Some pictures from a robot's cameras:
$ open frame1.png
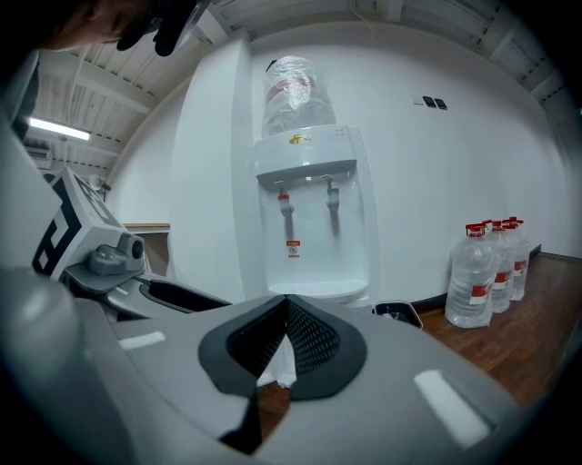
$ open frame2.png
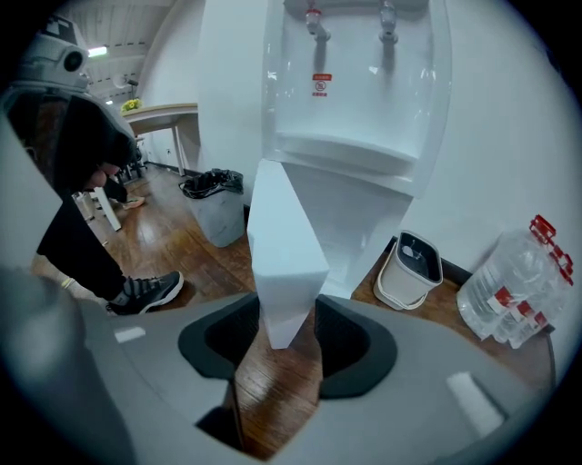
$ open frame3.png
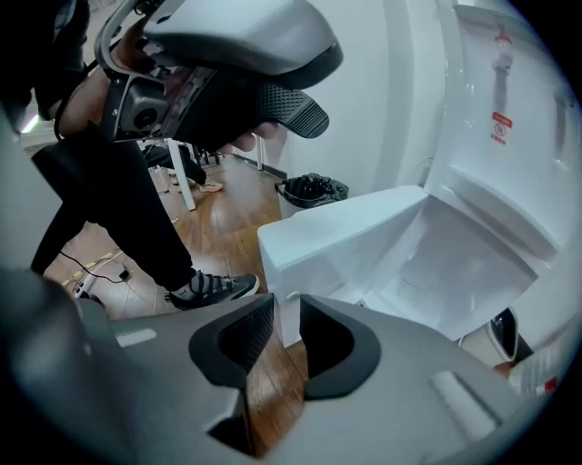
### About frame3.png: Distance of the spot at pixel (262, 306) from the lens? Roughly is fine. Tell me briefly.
8 centimetres or so.

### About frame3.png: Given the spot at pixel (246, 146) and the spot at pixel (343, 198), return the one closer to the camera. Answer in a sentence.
The spot at pixel (246, 146) is closer.

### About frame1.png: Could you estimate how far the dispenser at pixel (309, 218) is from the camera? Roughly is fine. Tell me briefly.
33 centimetres from the camera.

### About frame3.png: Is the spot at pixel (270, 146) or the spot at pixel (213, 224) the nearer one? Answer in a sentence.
The nearer one is the spot at pixel (213, 224).

